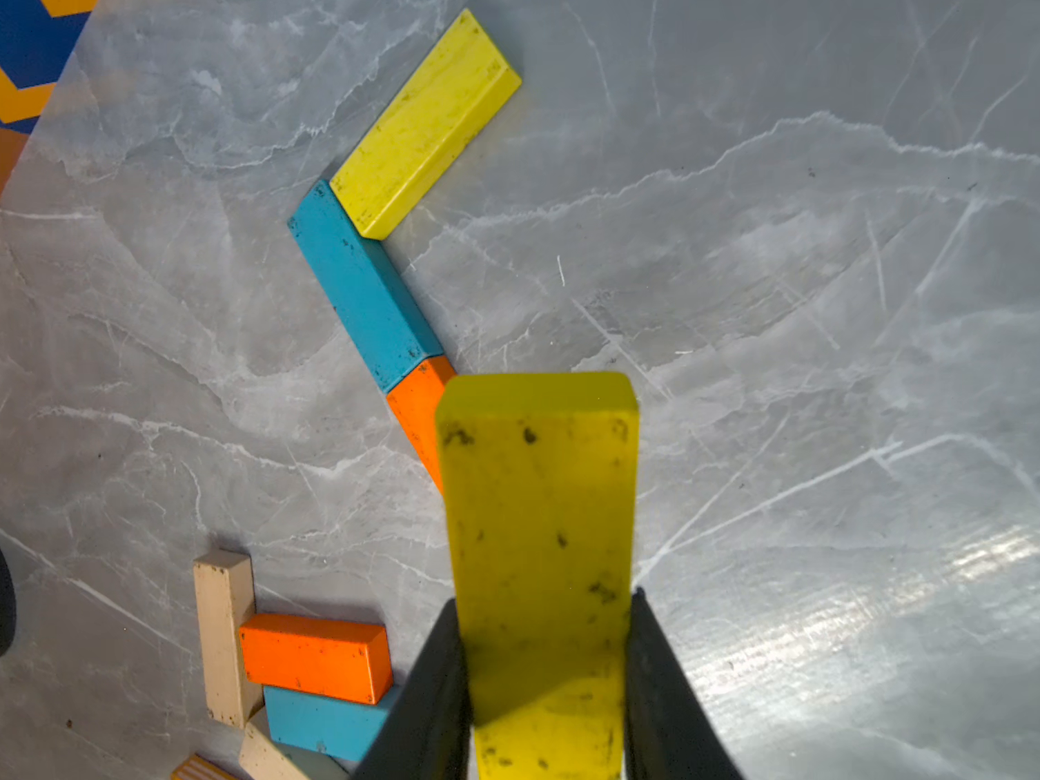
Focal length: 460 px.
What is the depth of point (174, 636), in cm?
30.4
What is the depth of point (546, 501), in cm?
7.0
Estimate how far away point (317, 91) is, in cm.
22.2
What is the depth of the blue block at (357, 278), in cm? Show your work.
Real size: about 9.0 cm
Opposite edges: (308, 195), (412, 370)
Size in the image = sqrt((412 - 308)^2 + (370 - 195)^2) = 204 px
Distance from the camera = focal length * real size / size in the image = 460 * 9.0 / 204 = 20.3 cm
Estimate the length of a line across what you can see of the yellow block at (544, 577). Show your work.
Real size: about 2.9 cm
Opposite edges: (454, 577), (630, 577)
Size in the image = 630 - 454 = 176 px
